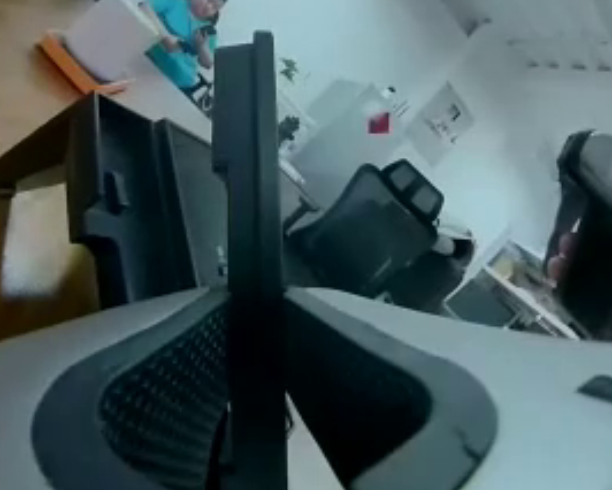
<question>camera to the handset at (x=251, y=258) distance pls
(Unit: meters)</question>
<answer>0.11 m</answer>
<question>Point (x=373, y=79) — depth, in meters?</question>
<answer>2.91 m</answer>
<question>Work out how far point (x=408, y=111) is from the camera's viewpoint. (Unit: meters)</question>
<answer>3.08 m</answer>
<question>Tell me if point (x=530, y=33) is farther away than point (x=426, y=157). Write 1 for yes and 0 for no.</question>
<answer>0</answer>
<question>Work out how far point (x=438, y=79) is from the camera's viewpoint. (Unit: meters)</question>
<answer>3.02 m</answer>
